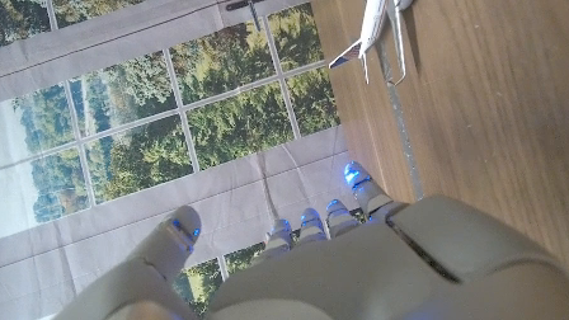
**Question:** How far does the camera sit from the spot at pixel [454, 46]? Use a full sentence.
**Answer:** The spot at pixel [454, 46] lies at roughly 6.6 inches from the camera.

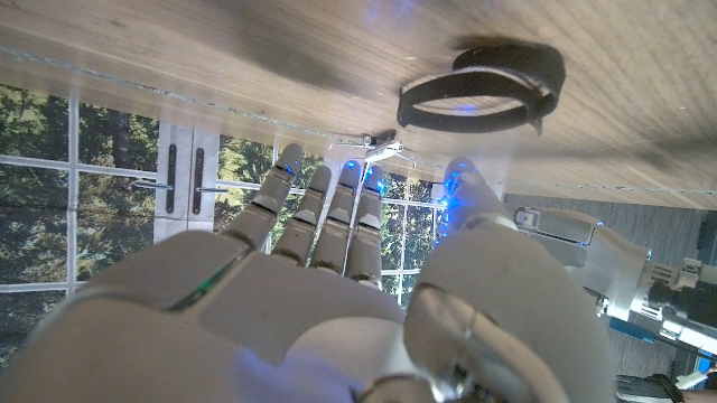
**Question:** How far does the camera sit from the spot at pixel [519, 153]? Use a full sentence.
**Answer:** The spot at pixel [519, 153] lies at roughly 11.0 inches from the camera.

